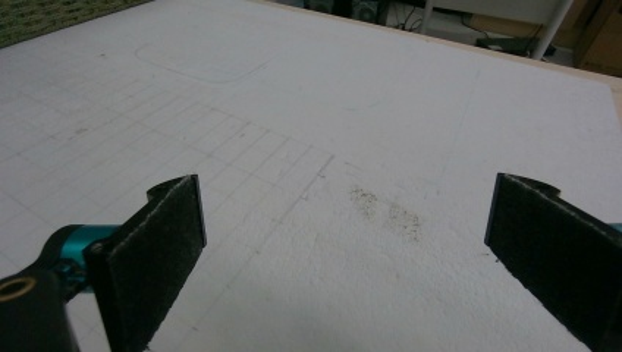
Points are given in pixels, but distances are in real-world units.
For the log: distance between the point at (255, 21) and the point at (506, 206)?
approx. 0.43 m
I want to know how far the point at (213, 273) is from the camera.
approx. 0.17 m
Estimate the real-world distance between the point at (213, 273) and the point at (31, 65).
approx. 0.33 m
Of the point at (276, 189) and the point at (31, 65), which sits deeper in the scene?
the point at (31, 65)
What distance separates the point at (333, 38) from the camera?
approx. 0.39 m
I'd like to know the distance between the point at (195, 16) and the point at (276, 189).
approx. 0.35 m
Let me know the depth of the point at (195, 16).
approx. 0.44 m
